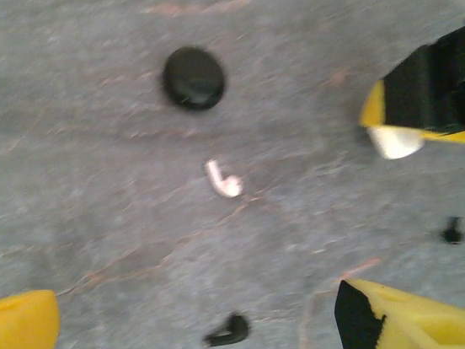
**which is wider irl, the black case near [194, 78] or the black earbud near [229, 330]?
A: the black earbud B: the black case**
B

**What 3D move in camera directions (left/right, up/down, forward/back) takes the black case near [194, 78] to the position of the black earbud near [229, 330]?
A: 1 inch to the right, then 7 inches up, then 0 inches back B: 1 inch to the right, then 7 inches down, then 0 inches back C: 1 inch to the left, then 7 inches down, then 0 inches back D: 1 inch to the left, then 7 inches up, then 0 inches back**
B

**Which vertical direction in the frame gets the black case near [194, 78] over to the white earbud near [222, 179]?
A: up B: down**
B

